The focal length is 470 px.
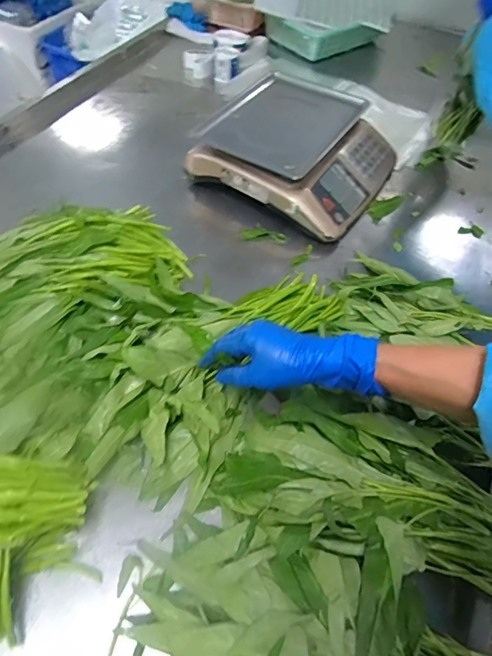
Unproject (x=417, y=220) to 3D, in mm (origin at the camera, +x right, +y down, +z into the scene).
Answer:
(337, -212, 919)

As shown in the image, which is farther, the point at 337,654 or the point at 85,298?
the point at 85,298

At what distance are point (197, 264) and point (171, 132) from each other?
44.7 cm

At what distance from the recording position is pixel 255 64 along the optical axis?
1.264 meters

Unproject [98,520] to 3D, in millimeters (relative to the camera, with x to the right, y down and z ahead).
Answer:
(-175, 228, 556)

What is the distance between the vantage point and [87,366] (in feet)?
2.007

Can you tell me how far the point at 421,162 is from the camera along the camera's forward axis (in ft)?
3.474

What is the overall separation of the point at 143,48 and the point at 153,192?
57.4cm

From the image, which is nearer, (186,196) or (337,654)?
(337,654)

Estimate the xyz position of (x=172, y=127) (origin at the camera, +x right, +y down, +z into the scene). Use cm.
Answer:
(-17.4, -47.1, 107.8)

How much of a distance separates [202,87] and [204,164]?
1.371ft

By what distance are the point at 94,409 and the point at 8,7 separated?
170.8 centimetres

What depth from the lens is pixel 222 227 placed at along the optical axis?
95.7cm

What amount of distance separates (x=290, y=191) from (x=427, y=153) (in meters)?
0.434

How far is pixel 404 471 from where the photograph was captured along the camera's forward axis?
0.526 metres

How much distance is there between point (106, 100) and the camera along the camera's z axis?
108.1 centimetres

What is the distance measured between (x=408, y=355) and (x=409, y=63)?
1290mm

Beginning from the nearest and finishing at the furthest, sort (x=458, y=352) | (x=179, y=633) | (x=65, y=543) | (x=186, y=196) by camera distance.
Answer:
(x=458, y=352) < (x=179, y=633) < (x=65, y=543) < (x=186, y=196)

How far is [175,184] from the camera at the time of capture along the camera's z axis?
0.946 meters

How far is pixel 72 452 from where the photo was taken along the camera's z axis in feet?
1.819

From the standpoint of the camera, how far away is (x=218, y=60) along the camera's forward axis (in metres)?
1.140

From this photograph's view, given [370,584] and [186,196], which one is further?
[186,196]

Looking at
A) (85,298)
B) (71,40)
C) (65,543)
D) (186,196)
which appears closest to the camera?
(65,543)
